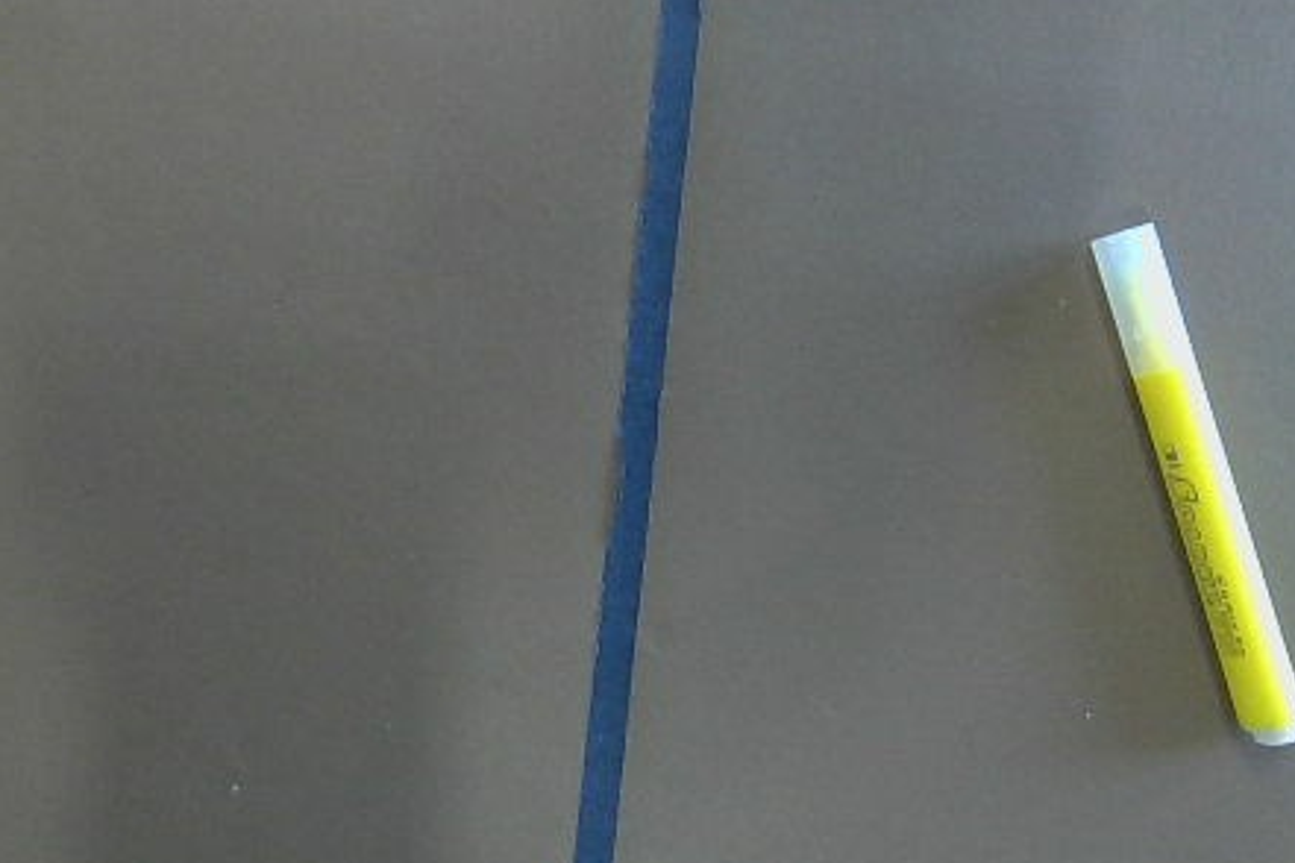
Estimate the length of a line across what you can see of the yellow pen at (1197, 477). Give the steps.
True span ≈ 13.1 cm
Opposite edges: (1121, 231), (1280, 744)
Apparent span = √((1280 − 1121)² + (744 − 231)²) = 537 px
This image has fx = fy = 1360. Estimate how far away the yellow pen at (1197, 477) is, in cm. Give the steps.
Distance = focal length × true span ÷ apparent span = 1360 × 13.1 ÷ 537 = 33.2 cm
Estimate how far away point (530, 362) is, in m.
0.342
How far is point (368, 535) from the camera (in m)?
0.343
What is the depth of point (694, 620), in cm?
34.3
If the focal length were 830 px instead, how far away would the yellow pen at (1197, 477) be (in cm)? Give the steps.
Distance = focal length × true span ÷ apparent span = 830 × 13.1 ÷ 537 = 20.2 cm
